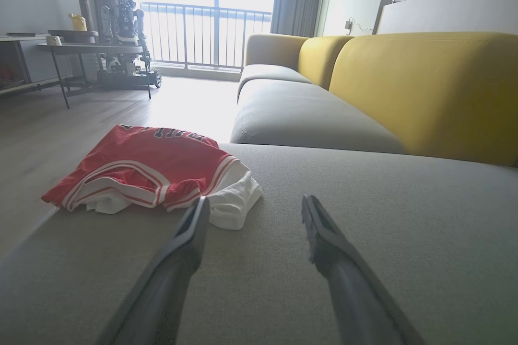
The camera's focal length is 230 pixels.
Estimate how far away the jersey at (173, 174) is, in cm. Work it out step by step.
Real size ≈ 27.1 cm
Edges: (79, 164), (259, 185)
Size in pixels = √((259 - 79)² + (185 - 164)²) = 181 px
Depth = focal length · real size / size in pixels = 230 · 27.1 / 181 = 34.4 cm
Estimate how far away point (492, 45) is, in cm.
57.3
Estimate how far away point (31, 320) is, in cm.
19.1
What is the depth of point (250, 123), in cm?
76.0
